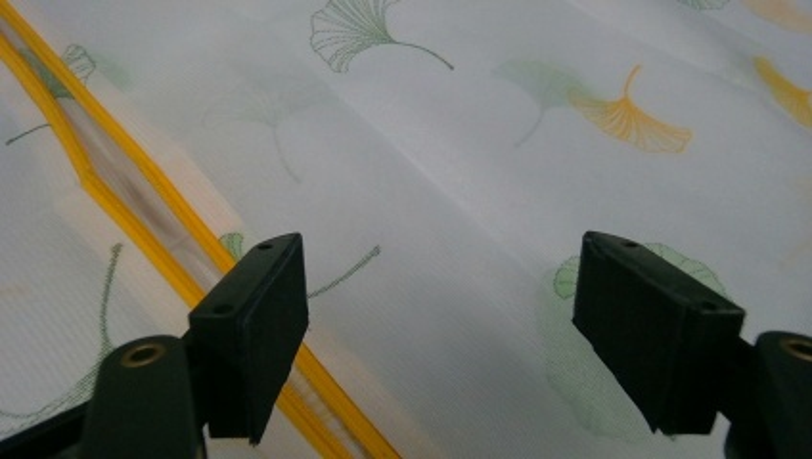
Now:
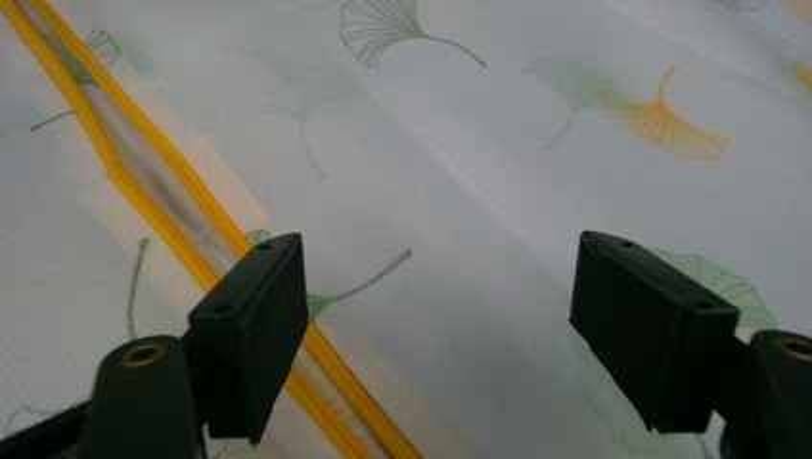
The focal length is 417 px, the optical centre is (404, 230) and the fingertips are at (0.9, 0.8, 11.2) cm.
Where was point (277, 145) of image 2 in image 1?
[250, 151]
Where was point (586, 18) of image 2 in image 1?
[554, 20]
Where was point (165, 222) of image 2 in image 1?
[139, 228]
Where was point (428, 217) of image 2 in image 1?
[397, 215]
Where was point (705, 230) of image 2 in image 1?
[669, 220]
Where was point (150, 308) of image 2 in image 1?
[123, 311]
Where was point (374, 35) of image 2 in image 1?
[344, 42]
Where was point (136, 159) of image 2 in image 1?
[111, 168]
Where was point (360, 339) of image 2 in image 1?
[332, 335]
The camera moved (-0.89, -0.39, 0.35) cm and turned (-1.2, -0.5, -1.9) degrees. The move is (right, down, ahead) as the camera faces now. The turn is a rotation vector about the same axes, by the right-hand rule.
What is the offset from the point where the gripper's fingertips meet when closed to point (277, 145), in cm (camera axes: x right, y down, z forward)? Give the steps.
Match in image 1: (250, 151)
Lens distortion: small
With the camera's turn undone = (250, 151) rotated by (1.2, 0.5, 1.9) degrees = (256, 137)
Shift in x = 256 - 277 = -21 px
Pixels from centre = 256 - 404 = -148 px
Depth = (focal length * move right - pixels from centre * move ahead) / shift = (417 * (-0.89) - (-148) * 0.35) / (-21) = (-371.13 - (-51.8)) / (-21) = -319.33 / (-21) = 15.2 cm
Right of the camera = (x - centre x) * depth / focal length = (277 - 404) * 15.2 / 417 = -4.6 cm
Down from the camera = (y - centre y) * depth / focal length = (145 - 230) * 15.2 / 417 = -3.1 cm
Offset = (right, down, depth) - fingertips = (-4.6, -3.1, 15.2) - (0.9, 0.8, 11.2) = (-5.5, -3.9, 4.0) cm
Between the fingers? no
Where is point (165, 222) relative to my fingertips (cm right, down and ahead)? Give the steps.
Match in image 1: (139, 228)
Lens distortion: small
With the camera's turn undone = (139, 228) rotated by (1.2, 0.5, 1.9) degrees = (144, 211)
Shift in x = 144 - 165 = -21 px
Pixels from centre = 144 - 404 = -260 px
Depth = (focal length * move right - pixels from centre * move ahead) / shift = (417 * (-0.89) - (-260) * 0.35) / (-21) = (-371.13 - (-91)) / (-21) = -280.13 / (-21) = 13.3 cm
Right of the camera = (x - centre x) * depth / focal length = (165 - 404) * 13.3 / 417 = -7.6 cm
Down from the camera = (y - centre y) * depth / focal length = (222 - 230) * 13.3 / 417 = -0.3 cm
Offset = (right, down, depth) - fingertips = (-7.6, -0.3, 13.3) - (0.9, 0.8, 11.2) = (-8.5, -1.1, 2.1) cm
Between the fingers? no
